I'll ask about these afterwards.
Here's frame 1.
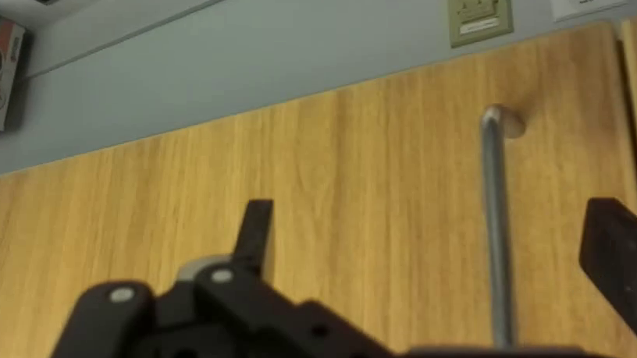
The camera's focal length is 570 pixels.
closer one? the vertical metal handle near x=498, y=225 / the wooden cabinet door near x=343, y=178 The vertical metal handle.
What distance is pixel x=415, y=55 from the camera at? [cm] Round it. 69 cm.
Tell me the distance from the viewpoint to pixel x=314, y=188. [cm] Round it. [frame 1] 26 cm.
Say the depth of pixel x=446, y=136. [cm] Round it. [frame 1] 23 cm.
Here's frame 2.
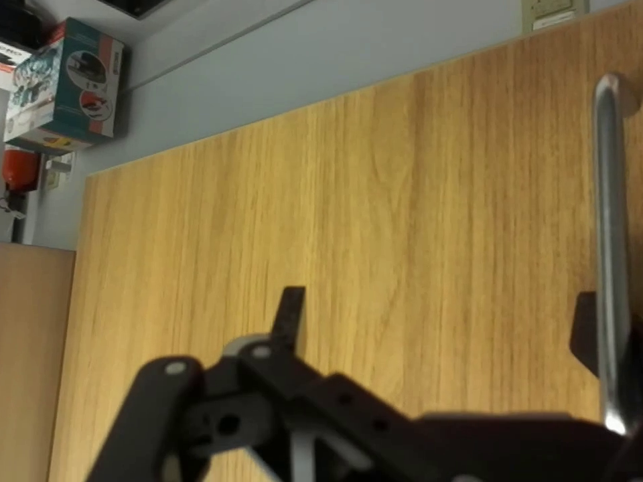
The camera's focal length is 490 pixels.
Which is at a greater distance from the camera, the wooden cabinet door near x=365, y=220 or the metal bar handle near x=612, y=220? The wooden cabinet door.
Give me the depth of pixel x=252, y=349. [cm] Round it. 12 cm.
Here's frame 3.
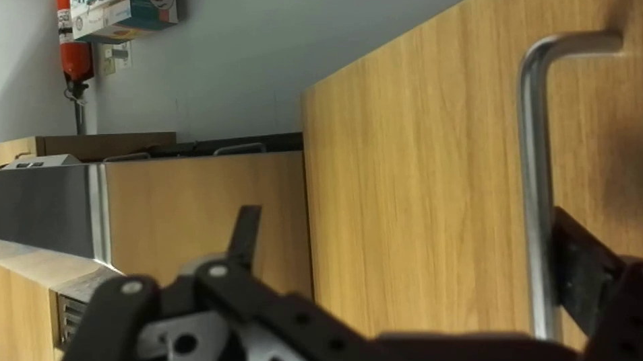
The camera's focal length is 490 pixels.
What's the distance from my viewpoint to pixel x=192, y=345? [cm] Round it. 12 cm.
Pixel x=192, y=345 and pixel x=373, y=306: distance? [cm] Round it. 40 cm.
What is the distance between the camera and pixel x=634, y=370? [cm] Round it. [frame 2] 12 cm.
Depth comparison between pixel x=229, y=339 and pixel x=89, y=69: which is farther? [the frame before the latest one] Pixel x=89, y=69.
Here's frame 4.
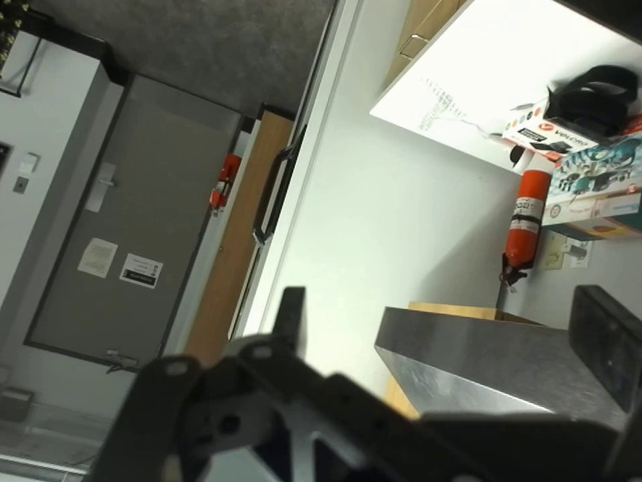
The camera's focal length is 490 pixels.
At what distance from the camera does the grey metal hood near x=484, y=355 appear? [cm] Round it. 56 cm.
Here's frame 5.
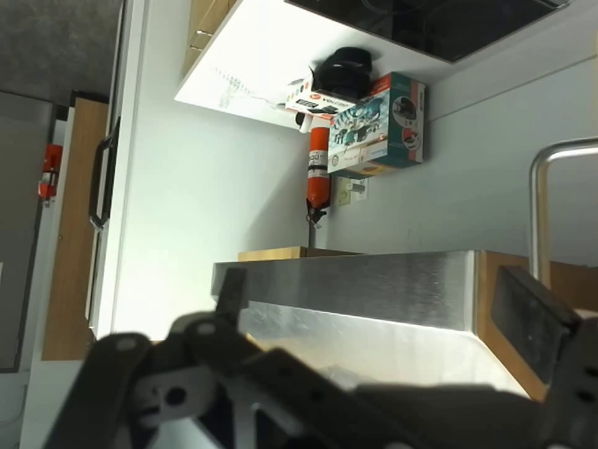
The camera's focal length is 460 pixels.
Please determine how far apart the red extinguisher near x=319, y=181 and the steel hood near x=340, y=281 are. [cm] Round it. 115 cm.
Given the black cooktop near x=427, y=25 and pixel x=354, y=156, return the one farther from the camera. Pixel x=354, y=156.
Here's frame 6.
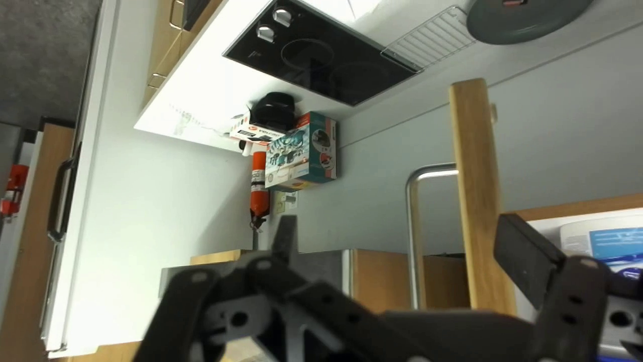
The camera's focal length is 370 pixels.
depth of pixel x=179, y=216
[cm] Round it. 161 cm.
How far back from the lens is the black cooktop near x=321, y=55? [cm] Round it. 103 cm.
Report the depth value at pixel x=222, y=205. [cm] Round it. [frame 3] 46 cm.
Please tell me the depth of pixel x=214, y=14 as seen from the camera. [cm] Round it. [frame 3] 117 cm.
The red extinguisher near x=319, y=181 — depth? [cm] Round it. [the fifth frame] 173 cm.
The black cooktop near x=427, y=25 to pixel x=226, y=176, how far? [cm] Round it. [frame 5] 90 cm.
